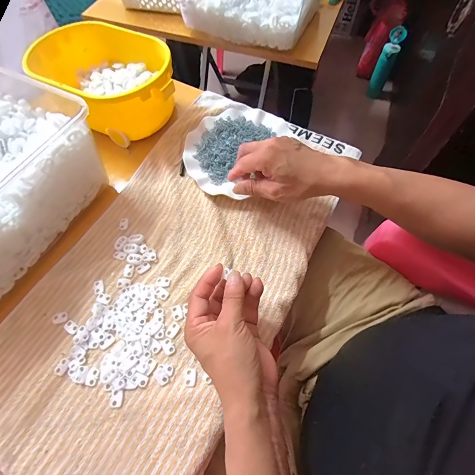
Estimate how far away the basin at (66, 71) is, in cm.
50.0
